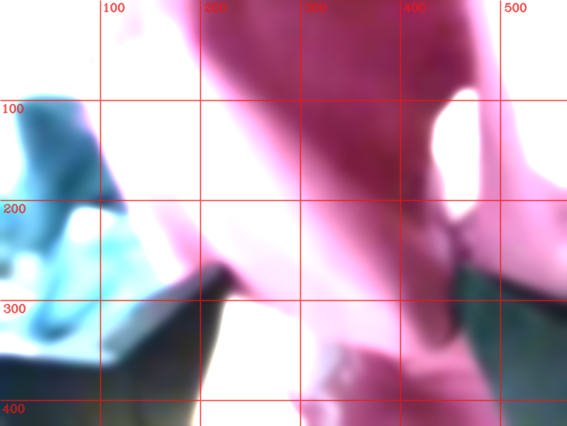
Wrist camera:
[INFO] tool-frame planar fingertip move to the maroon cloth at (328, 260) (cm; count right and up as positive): [0, 1]
